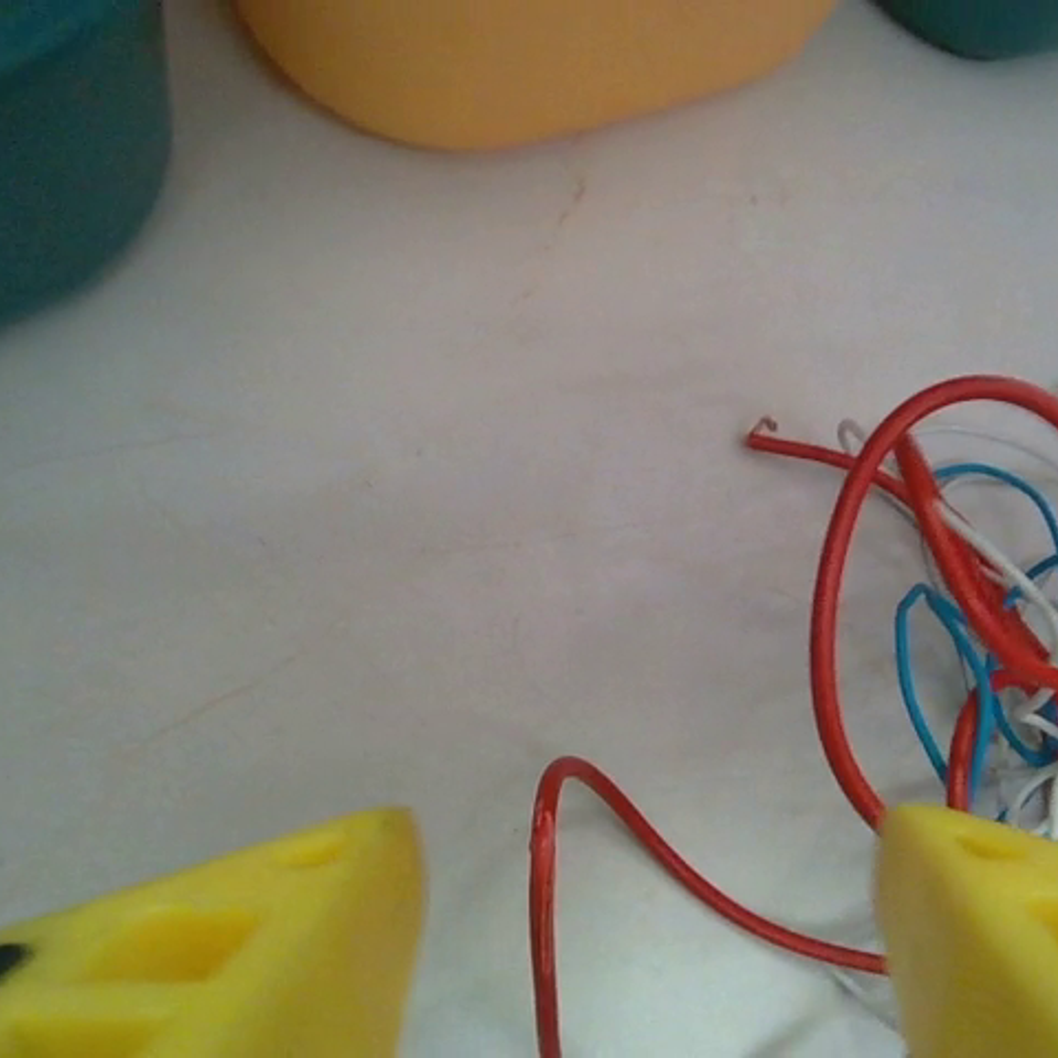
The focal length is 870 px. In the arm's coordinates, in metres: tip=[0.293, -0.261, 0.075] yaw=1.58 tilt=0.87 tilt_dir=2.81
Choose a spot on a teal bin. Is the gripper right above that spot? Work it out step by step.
Teal bin: at (47, 89)
Going straight down, the gripper lands at: (526, 851)
Offset right in the picture ~ -0.071 m
Offset up in the picture ~ 0.080 m
Picture right, in the arm's axes = (cos(yaw), sin(yaw)) = (cos(1.58), sin(1.58)) = (-0.009, 1.000)
Picture up, in the arm's axes = (-sin(yaw), cos(yaw)) = (-1.000, -0.009)
Move = offset right * picture right + offset up * picture up = -0.071 * (-0.009, 1.000) + 0.080 * (-1.000, -0.009) = (-0.079, -0.072) m
New position = tip + move = (0.293, -0.261) + (-0.079, -0.072) = (0.214, -0.333) m
Distance to move = sqrt((-0.079)**2 + (-0.072)**2) = 0.107 m
Lined up (within 0.02 m)? 0.107 >= 0.02, so no
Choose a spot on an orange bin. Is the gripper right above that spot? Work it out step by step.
Orange bin: at (452, 76)
Going straight down, the gripper lands at: (526, 851)
Offset right in the picture ~ -0.025 m
Offset up in the picture ~ 0.128 m
Picture right, in the arm's axes = (cos(yaw), sin(yaw)) = (cos(1.58), sin(1.58)) = (-0.009, 1.000)
Picture up, in the arm's axes = (-sin(yaw), cos(yaw)) = (-1.000, -0.009)
Move = offset right * picture right + offset up * picture up = -0.025 * (-0.009, 1.000) + 0.128 * (-1.000, -0.009) = (-0.128, -0.026) m
New position = tip + move = (0.293, -0.261) + (-0.128, -0.026) = (0.165, -0.287) m
Distance to move = sqrt((-0.128)**2 + (-0.026)**2) = 0.131 m
Lined up (within 0.02 m)? 0.131 >= 0.02, so no
